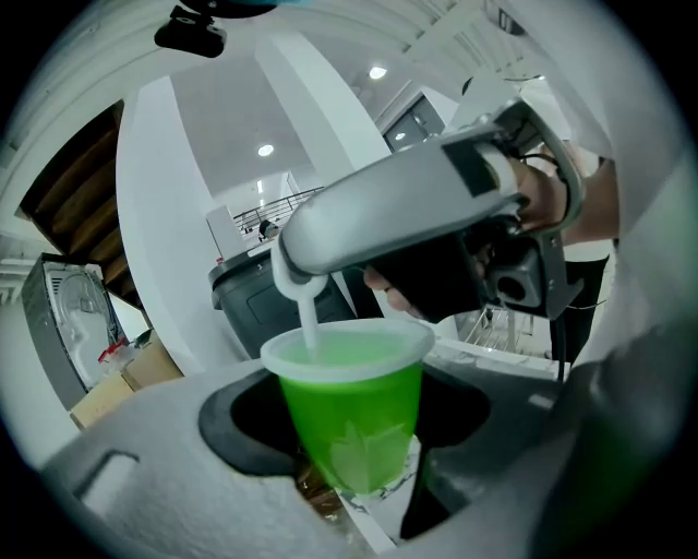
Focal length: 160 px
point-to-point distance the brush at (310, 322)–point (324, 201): 4.9 cm.
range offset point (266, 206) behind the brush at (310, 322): 460.0 cm.
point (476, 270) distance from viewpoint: 11.0 cm.
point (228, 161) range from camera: 338.4 cm.
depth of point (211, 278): 54.5 cm.
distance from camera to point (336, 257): 6.5 cm.
